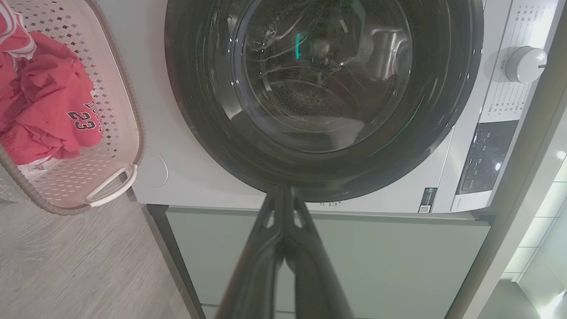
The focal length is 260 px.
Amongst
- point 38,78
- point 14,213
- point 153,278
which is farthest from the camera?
point 153,278

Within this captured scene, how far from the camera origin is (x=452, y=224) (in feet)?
1.905

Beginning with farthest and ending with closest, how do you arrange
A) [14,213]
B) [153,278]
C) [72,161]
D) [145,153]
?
[153,278]
[145,153]
[72,161]
[14,213]

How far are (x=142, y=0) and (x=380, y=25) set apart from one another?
1.298ft

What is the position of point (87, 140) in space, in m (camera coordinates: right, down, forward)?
(-0.345, -0.034, 0.463)

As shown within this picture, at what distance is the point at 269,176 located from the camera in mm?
527

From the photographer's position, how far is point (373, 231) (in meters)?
0.620

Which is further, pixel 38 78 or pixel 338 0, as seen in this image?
pixel 338 0

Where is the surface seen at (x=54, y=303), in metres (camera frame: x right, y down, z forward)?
(-0.440, 0.275, 0.470)

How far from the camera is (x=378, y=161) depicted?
486 millimetres

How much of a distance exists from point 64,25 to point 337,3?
0.434 m

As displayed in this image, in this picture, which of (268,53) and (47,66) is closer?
(47,66)

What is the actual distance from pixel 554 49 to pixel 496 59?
11.8cm

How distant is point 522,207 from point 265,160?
0.560 metres

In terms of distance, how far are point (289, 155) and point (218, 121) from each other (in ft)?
0.490

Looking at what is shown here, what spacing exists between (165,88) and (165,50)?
90mm

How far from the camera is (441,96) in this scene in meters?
0.411

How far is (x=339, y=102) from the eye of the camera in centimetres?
49.3

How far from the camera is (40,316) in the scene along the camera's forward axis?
44.1 centimetres

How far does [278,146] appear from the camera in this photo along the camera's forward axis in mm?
528

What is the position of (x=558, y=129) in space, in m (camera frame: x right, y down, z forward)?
(0.506, -0.058, 0.444)

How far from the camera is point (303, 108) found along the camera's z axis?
0.519 meters
